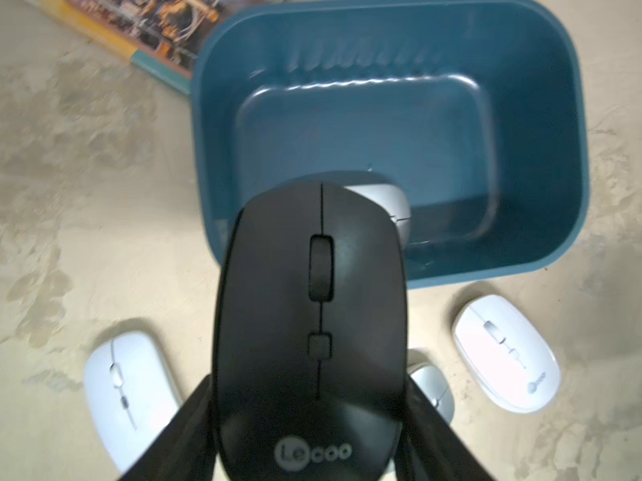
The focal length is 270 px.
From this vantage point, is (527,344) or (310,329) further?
(527,344)

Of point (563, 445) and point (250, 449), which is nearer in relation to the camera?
point (250, 449)

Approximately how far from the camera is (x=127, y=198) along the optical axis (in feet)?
0.651

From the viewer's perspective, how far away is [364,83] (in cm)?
21.2

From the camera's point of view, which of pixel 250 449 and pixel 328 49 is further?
pixel 328 49

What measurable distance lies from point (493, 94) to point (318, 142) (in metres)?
0.149

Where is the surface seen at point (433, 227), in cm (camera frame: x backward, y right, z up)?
(-22.9, 9.4, 1.1)

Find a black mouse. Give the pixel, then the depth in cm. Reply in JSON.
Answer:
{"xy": [311, 316], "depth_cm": 7.1}

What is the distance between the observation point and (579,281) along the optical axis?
0.837 ft

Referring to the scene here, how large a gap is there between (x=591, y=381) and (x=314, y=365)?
32.7 centimetres

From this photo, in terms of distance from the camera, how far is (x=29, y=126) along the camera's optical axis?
187 mm

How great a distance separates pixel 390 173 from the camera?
0.726 feet

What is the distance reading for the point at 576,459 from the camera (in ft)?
0.864

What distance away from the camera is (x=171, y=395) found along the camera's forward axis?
191 mm

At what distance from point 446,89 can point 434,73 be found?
1.6cm

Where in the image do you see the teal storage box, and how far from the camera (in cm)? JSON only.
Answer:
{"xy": [578, 125], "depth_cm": 18.3}

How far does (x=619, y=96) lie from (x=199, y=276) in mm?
393

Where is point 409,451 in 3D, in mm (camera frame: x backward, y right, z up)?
(-76, 24, -54)

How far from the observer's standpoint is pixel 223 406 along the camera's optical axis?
0.222ft
